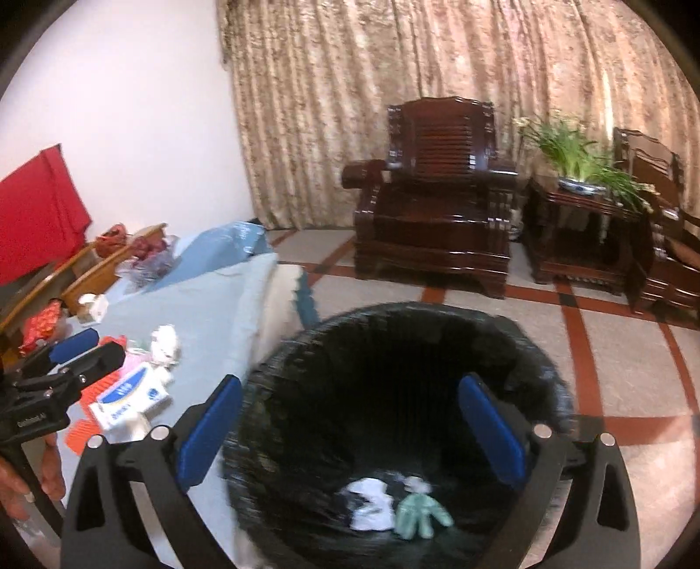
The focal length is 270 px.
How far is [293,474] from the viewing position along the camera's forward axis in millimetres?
265

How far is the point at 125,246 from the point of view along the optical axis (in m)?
1.166

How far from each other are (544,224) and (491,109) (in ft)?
2.558

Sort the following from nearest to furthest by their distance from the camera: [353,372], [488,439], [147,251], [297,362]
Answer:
[488,439] → [297,362] → [353,372] → [147,251]

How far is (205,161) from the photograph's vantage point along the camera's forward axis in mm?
1924

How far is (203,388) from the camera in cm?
30.7

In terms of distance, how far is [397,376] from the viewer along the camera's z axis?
0.375 meters

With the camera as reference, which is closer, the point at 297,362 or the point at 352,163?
the point at 297,362

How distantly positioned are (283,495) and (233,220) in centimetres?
258.2

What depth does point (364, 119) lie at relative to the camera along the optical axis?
68.20 inches

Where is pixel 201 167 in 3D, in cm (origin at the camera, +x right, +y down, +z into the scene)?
(-130.9, -115.0, 190.3)

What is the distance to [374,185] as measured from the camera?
1.290 m

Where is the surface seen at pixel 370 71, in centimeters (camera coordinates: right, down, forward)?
(15.1, -165.3, 143.7)

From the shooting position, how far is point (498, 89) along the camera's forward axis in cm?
115.9

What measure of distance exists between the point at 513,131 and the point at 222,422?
1.963 metres

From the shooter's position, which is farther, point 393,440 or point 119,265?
point 119,265

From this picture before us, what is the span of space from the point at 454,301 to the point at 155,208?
84.62 inches

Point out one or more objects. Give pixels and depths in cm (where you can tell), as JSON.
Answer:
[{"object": "black-lined trash bin", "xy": [543, 350]}, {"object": "potted plant", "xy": [578, 149]}, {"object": "crumpled white paper", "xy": [370, 510], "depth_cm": 33.0}, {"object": "pale green glove", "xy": [418, 514], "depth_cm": 29.5}, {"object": "white-and-blue packet", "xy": [131, 394], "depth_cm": 25.1}]
